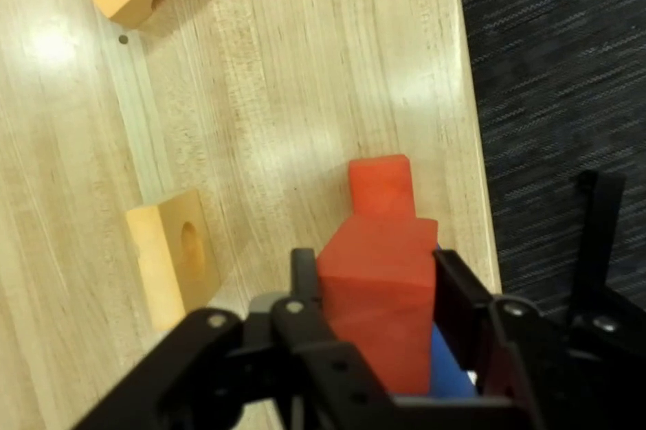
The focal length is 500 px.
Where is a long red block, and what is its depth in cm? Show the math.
Pixel: (382, 186)
Edge pixels: (350, 192), (412, 185)
Span in the image = √((412 − 350)² + (192 − 185)²) = 62 px
True span ≈ 3.7 cm
Depth = focal length × true span / span in the image = 500 × 3.7 / 62 = 29.8 cm
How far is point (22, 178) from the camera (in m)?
0.379
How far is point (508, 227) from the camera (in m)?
1.309
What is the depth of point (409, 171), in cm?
30.3
